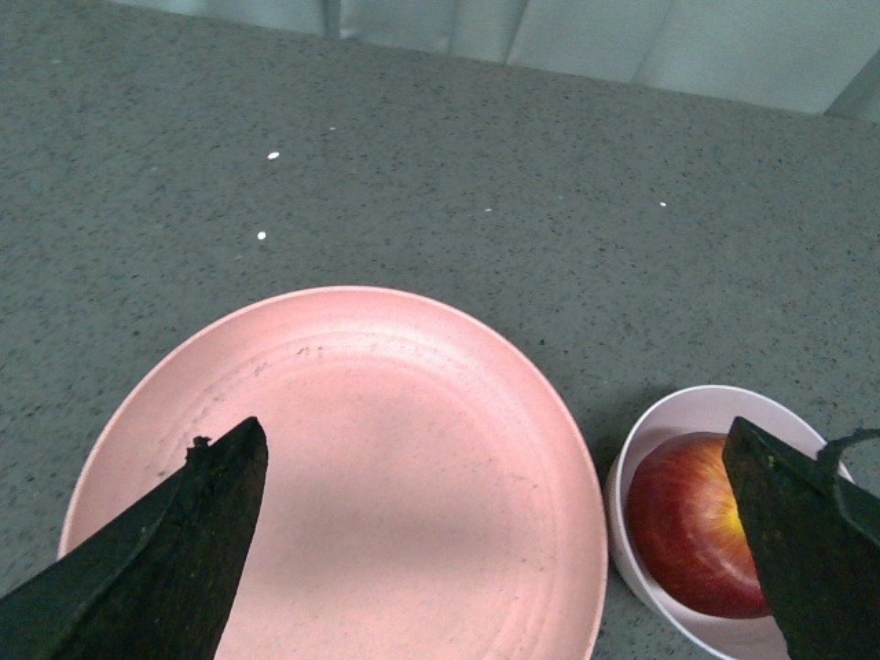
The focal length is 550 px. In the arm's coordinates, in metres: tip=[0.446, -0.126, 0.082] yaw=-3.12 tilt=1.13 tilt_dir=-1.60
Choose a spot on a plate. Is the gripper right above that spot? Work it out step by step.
Plate: at (432, 521)
Going straight down, the gripper lands at: (408, 596)
Gap right in the image ≈ 0.010 m
Gap up in the image ≈ 0.032 m
Image right, in the arm's axes = (cos(yaw), sin(yaw)) = (cos(-3.12), sin(-3.12)) = (-1.000, -0.022)
Image up, in the arm's axes = (-sin(yaw), cos(yaw)) = (0.022, -1.000)
Move = gap right * image right + gap up * image up = 0.010 * (-1.000, -0.022) + 0.032 * (0.022, -1.000) = (-0.009, -0.032) m
Target = tip + move = (0.446, -0.126) + (-0.009, -0.032) = (0.437, -0.158) m
Length of the move = sqrt((-0.009)^2 + (-0.032)^2) = 0.033 m
Lined up (within 0.02 m)? 0.033 >= 0.02, so no
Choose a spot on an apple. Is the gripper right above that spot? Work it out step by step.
Apple: at (682, 516)
Going straight down, the gripper lands at: (408, 596)
Gap right in the image ≈ 0.102 m
Gap up in the image ≈ 0.023 m
Image right, in the arm's axes = (cos(yaw), sin(yaw)) = (cos(-3.12), sin(-3.12)) = (-1.000, -0.022)
Image up, in the arm's axes = (-sin(yaw), cos(yaw)) = (0.022, -1.000)
Move = gap right * image right + gap up * image up = 0.102 * (-1.000, -0.022) + 0.023 * (0.022, -1.000) = (-0.101, -0.025) m
Target = tip + move = (0.446, -0.126) + (-0.101, -0.025) = (0.345, -0.151) m
Length of the move = sqrt((-0.101)^2 + (-0.025)^2) = 0.104 m
Lined up (within 0.02 m)? 0.104 >= 0.02, so no
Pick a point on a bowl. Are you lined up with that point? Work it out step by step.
Bowl: at (707, 406)
Going straight down, the gripper lands at: (408, 596)
Gap right in the image ≈ 0.138 m
Gap up in the image ≈ 0.083 m
Image right, in the arm's axes = (cos(yaw), sin(yaw)) = (cos(-3.12), sin(-3.12)) = (-1.000, -0.022)
Image up, in the arm's axes = (-sin(yaw), cos(yaw)) = (0.022, -1.000)
Move = gap right * image right + gap up * image up = 0.138 * (-1.000, -0.022) + 0.083 * (0.022, -1.000) = (-0.136, -0.086) m
Target = tip + move = (0.446, -0.126) + (-0.136, -0.086) = (0.310, -0.212) m
Length of the move = sqrt((-0.136)^2 + (-0.086)^2) = 0.161 m
Lined up (within 0.02 m)? 0.161 >= 0.02, so no
